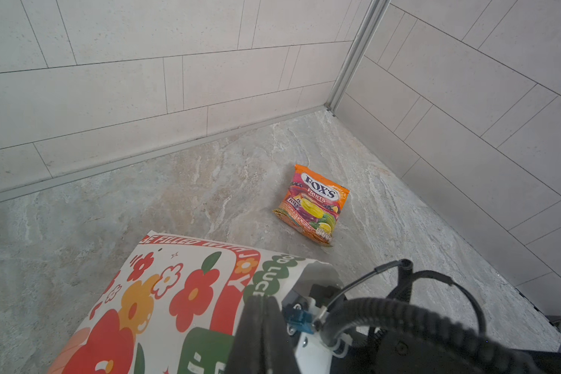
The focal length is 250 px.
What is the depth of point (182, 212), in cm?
48.8
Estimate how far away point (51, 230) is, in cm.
41.7
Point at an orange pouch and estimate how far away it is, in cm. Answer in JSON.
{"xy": [309, 209], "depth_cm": 52.4}
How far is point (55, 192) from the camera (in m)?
0.460
